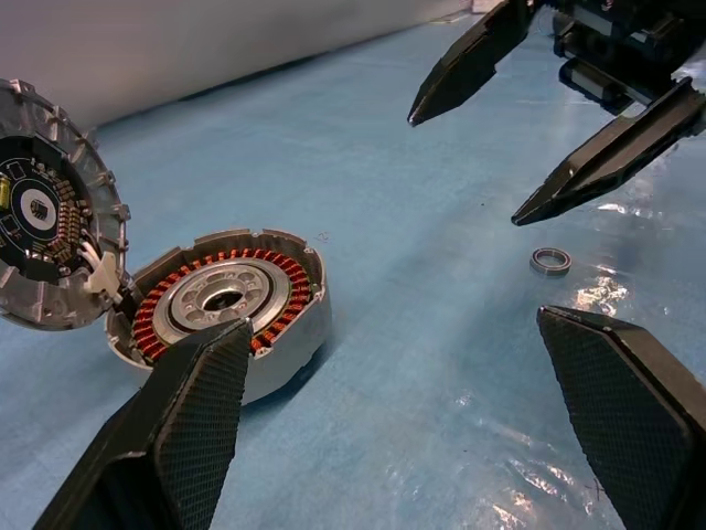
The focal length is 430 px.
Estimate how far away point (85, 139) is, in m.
0.16
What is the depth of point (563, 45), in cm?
18.3
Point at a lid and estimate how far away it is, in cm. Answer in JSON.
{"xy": [64, 215], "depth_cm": 16.2}
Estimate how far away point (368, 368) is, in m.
0.21
